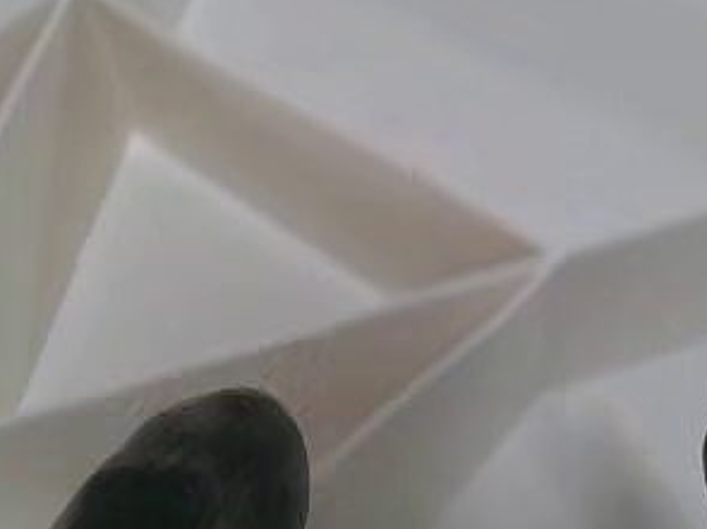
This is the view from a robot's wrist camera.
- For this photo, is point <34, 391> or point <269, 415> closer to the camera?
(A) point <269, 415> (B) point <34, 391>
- (A) point <269, 415>
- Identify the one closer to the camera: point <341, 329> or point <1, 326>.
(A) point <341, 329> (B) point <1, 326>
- (A) point <341, 329>
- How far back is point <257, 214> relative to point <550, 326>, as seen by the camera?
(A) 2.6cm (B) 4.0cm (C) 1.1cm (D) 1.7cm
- (B) 4.0cm
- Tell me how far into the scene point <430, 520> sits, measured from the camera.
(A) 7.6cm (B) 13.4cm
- (B) 13.4cm
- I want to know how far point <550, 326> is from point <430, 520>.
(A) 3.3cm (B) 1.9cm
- (A) 3.3cm
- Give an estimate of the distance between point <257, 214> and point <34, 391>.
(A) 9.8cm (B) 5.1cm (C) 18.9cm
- (B) 5.1cm
